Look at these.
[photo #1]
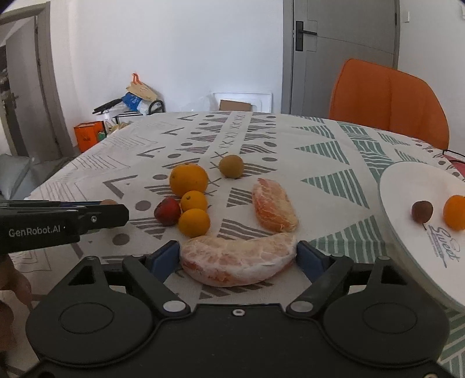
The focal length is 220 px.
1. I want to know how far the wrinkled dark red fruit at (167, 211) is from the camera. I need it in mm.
approximately 179 millimetres
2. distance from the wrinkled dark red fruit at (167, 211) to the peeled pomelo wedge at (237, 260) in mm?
approximately 81 millimetres
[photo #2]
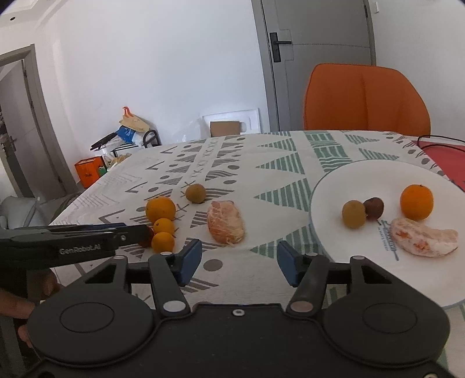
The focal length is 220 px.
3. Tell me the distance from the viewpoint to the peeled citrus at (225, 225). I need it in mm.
approximately 222 millimetres
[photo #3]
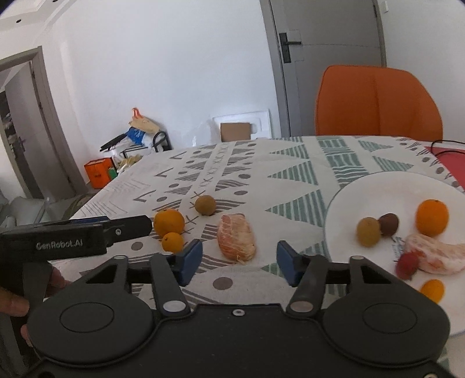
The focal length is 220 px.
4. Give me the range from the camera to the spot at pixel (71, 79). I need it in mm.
approximately 1659 millimetres
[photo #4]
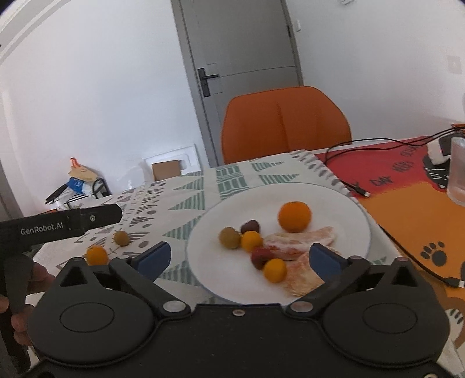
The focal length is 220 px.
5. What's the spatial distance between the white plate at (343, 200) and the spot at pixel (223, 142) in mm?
approximately 520 millimetres
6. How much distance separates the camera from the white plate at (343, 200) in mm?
approximately 252 millimetres
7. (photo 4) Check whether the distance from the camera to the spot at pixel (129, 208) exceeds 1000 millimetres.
nope
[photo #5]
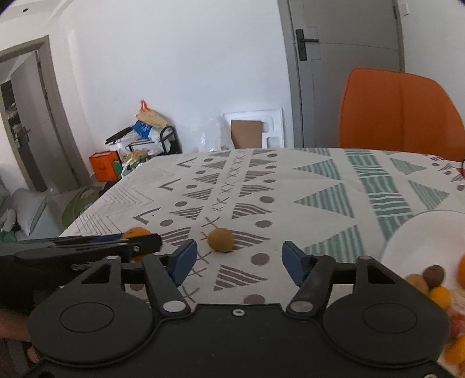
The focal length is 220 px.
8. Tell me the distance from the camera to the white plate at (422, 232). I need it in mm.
approximately 152 millimetres
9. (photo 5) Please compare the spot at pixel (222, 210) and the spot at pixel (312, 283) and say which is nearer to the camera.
the spot at pixel (312, 283)
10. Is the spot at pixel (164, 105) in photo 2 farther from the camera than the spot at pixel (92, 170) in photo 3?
nope
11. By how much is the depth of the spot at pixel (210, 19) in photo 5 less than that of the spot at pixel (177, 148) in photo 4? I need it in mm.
493 millimetres
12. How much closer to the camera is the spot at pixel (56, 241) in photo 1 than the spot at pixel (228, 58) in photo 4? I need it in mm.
1340 millimetres
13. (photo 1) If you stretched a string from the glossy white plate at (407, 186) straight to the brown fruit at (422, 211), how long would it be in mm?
approximately 39 millimetres
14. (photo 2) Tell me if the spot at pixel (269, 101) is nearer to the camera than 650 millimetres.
nope
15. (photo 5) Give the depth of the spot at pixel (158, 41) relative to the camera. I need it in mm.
approximately 1373 millimetres
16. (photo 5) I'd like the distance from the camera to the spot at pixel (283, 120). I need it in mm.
approximately 1534 millimetres
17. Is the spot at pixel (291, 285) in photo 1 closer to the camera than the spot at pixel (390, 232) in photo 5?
yep
